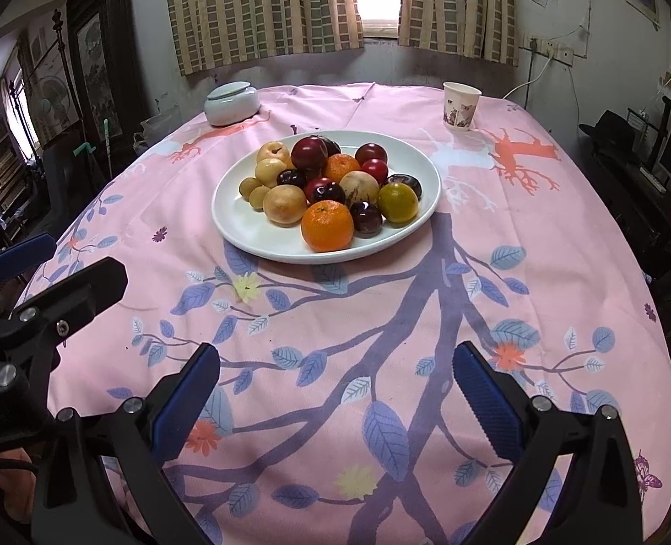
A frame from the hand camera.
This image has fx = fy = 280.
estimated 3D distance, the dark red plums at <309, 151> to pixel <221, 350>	21.5 cm
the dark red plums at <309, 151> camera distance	28.0 cm
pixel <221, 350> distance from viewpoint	20.2 cm
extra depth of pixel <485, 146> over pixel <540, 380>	22.5 cm
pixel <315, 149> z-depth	28.0 cm
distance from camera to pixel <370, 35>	83.9 cm
